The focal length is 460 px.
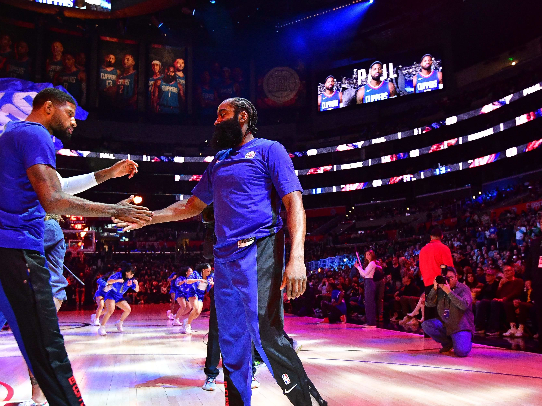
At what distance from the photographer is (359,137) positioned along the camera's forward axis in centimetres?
3942

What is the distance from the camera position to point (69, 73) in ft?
114

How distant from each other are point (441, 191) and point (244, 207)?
37640mm

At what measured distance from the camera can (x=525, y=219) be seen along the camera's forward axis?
790 inches

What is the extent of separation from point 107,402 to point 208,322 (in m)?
10.1

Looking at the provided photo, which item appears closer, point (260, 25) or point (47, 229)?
point (47, 229)

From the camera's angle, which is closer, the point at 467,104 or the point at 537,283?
the point at 537,283

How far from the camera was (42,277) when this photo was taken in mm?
2113

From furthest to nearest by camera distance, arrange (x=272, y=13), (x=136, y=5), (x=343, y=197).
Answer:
(x=343, y=197), (x=272, y=13), (x=136, y=5)

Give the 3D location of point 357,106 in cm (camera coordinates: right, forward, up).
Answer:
(739, 4016, 839)

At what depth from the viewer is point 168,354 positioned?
6.93m

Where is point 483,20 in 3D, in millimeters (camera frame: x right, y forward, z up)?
(15402, 34573, 13307)

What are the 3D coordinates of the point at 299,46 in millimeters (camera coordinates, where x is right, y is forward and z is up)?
(2539, 41292, 14101)

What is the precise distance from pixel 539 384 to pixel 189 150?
127 feet

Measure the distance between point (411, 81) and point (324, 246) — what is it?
1550cm

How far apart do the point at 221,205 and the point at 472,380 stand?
12.3ft

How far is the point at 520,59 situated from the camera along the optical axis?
3509 cm

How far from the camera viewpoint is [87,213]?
2.17m

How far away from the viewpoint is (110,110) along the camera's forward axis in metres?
38.2

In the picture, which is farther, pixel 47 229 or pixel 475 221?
pixel 475 221

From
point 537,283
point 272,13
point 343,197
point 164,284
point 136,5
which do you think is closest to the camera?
point 537,283

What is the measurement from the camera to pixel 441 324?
7.04 meters

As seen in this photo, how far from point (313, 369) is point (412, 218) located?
99.5ft
